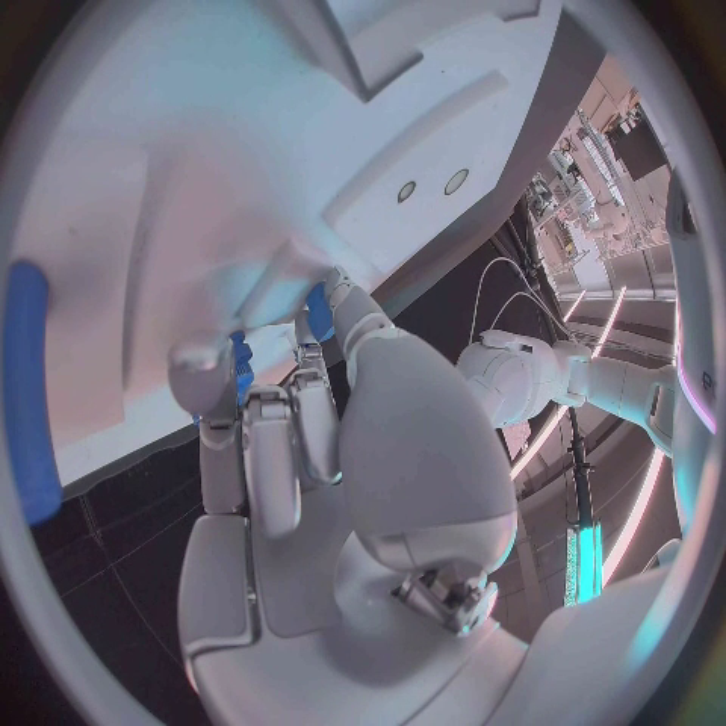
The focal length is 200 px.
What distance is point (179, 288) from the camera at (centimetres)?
6.1
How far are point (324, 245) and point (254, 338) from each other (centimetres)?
8.1
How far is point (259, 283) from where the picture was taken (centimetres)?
9.8
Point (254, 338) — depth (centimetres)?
14.7
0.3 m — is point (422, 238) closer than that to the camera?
yes
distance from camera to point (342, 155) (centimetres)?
6.4
